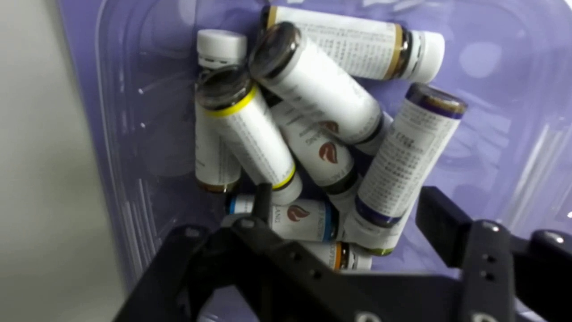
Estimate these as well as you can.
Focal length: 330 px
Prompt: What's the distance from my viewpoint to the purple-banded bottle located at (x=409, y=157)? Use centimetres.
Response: 13.5 cm

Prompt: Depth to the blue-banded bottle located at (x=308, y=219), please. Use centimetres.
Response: 17.9 cm

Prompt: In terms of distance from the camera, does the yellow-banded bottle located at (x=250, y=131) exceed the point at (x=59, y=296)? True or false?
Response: false

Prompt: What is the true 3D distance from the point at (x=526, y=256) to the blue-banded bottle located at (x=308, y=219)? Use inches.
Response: 3.8 in

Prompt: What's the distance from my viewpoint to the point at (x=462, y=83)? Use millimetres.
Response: 162 mm

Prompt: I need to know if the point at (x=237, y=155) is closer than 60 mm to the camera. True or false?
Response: false

